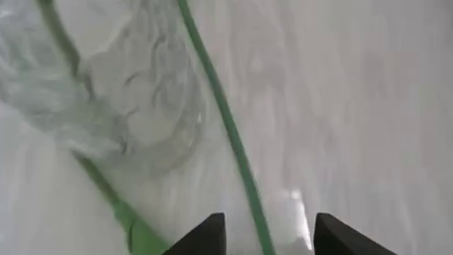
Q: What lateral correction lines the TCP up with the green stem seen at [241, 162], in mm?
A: 10 to the left
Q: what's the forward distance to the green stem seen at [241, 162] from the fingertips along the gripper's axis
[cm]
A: 5.4
